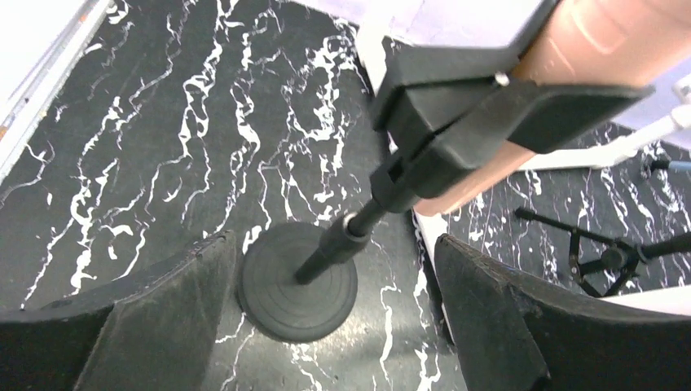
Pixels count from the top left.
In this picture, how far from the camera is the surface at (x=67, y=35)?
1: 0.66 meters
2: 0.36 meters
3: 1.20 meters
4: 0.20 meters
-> 2: 0.36 meters
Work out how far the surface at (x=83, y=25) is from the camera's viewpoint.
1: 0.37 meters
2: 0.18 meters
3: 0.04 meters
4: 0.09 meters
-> 1: 0.37 meters
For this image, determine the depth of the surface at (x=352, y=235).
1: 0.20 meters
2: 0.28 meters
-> 1: 0.20 meters
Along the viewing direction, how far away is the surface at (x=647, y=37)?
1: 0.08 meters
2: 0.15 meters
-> 1: 0.08 meters
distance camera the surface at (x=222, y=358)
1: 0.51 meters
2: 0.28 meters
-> 2: 0.28 meters
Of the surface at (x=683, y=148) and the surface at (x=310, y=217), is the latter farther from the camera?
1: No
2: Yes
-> 1: No
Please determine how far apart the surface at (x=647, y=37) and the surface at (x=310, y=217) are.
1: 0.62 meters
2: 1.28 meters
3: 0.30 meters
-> 3: 0.30 meters
